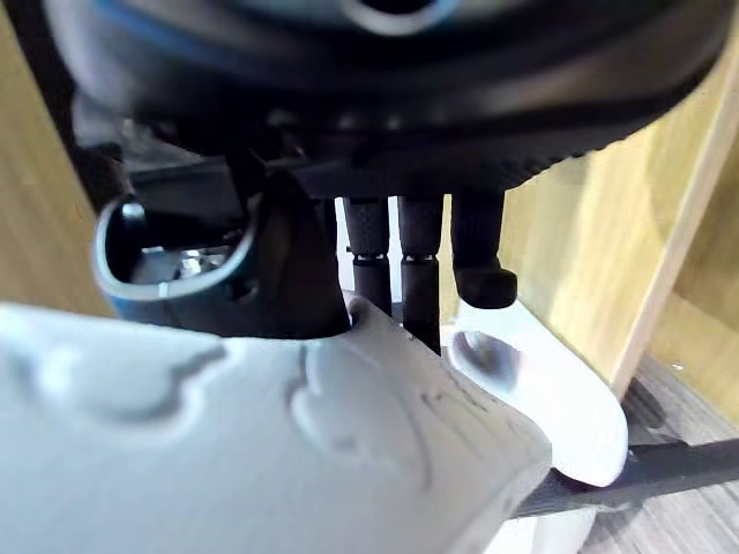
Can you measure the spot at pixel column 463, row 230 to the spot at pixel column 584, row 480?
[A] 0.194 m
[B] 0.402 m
[A]
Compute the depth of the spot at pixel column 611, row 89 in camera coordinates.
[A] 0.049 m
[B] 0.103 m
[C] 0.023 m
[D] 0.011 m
[A]
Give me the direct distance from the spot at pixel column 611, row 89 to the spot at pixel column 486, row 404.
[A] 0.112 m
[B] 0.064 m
[B]
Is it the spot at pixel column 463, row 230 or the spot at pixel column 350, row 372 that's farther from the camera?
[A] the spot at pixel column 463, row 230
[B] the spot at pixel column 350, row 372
[A]
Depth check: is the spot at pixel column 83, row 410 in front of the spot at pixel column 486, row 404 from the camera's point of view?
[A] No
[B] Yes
[B]
